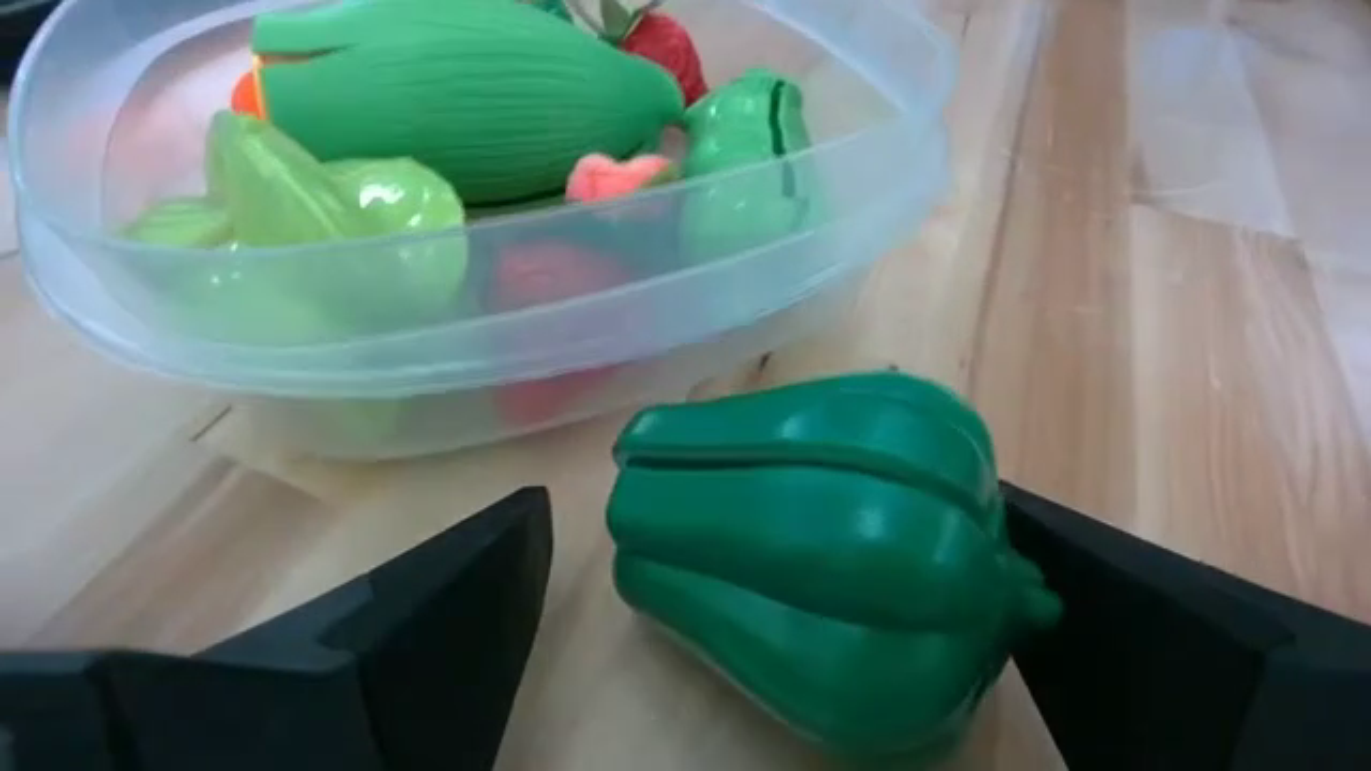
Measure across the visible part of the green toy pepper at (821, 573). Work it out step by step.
True span ≈ 4.9 cm
Opposite edges: (633, 606), (1007, 541)
Span in pixels = sqrt((1007 - 633)^2 + (606 - 541)^2) = 380 px
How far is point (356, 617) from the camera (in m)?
0.065
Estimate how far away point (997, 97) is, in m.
0.256
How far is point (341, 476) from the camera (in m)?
0.129
